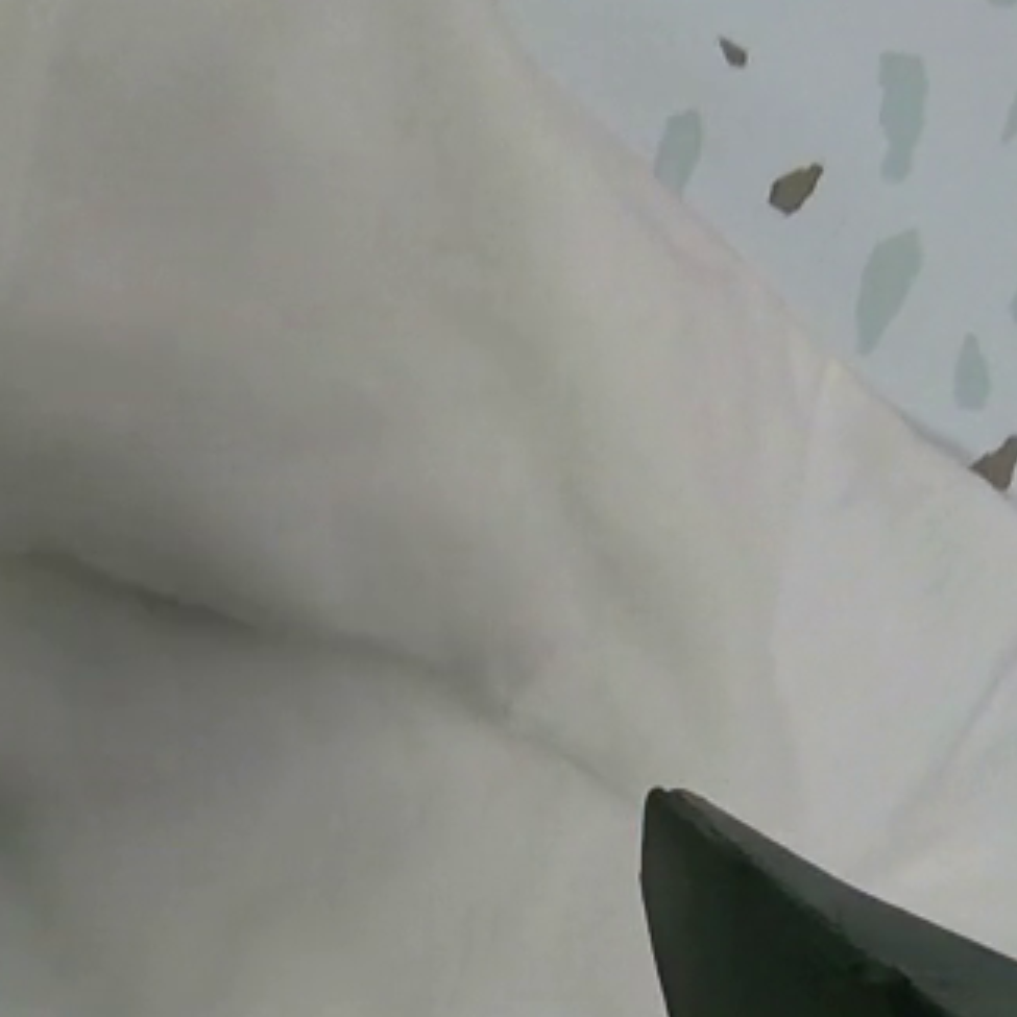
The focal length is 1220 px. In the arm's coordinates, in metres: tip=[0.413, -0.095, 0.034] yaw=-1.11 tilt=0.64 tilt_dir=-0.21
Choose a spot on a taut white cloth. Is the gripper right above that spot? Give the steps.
Taut white cloth: at (317, 495)
Spot straight below the gripper: (213, 734)
Gap right in the picture ≈ 0.015 m
Gap up in the picture ≈ 0.033 m
Picture right, in the arm's axes = (cos(yaw), sin(yaw)) = (cos(-1.11), sin(-1.11)) = (0.445, -0.896)
Picture up, in the arm's axes = (-sin(yaw), cos(yaw)) = (0.896, 0.445)
Move = gap right · picture right + gap up · picture up = 0.015 · (0.445, -0.896) + 0.033 · (0.896, 0.445) = (0.036, 0.001) m
Target = tip + move = (0.413, -0.095) + (0.036, 0.001) = (0.449, -0.094) m
Distance to move = √(0.036² + 0.001²) = 0.036 m
Lined up (within 0.02 m)? 0.036 ≥ 0.02, so no
